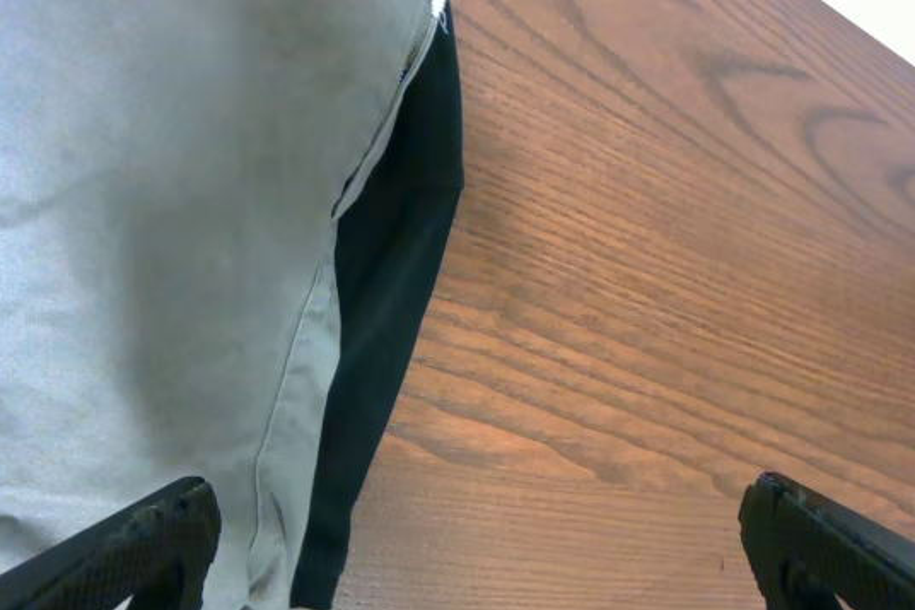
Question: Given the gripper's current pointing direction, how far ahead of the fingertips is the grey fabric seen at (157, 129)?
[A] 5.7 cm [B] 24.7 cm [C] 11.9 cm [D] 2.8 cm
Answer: C

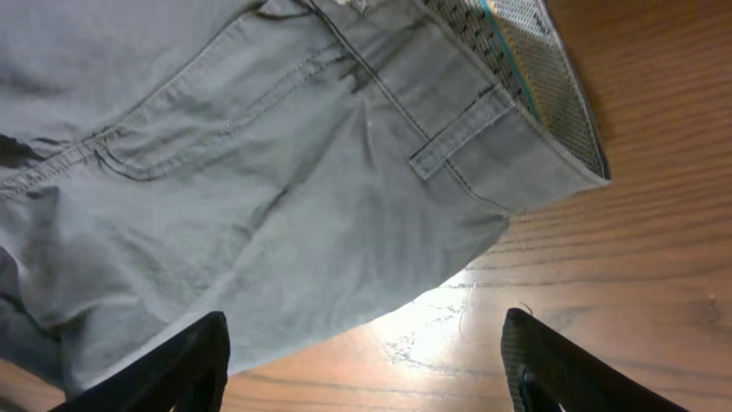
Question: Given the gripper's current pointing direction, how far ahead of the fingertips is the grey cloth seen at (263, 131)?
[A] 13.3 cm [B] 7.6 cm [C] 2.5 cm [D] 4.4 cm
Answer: A

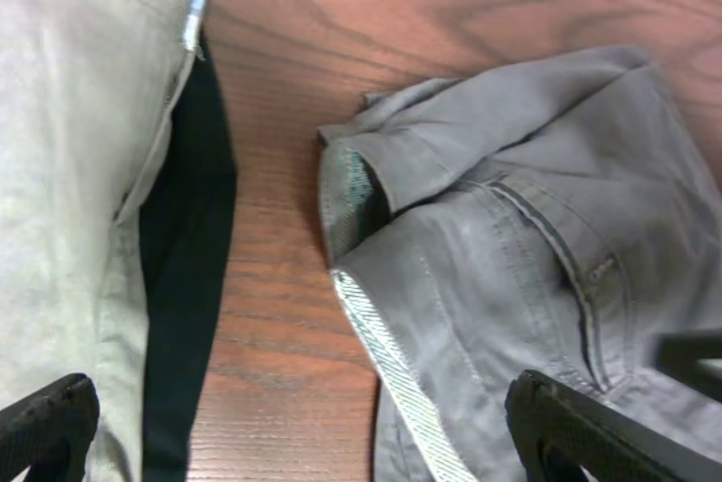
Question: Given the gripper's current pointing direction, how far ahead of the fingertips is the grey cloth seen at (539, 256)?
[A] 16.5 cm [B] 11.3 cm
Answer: B

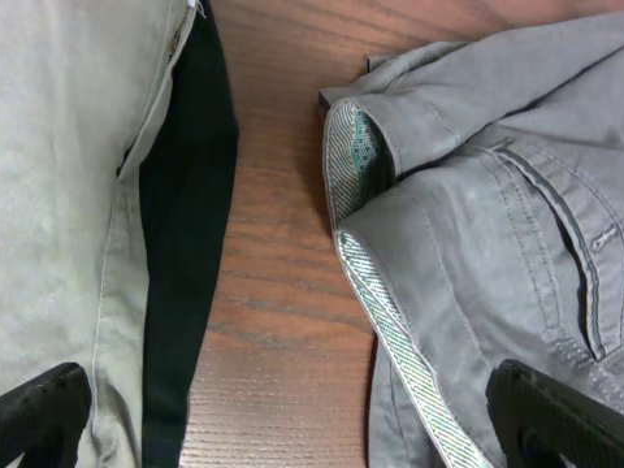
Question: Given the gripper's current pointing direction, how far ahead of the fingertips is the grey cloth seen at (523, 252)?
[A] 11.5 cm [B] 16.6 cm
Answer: A

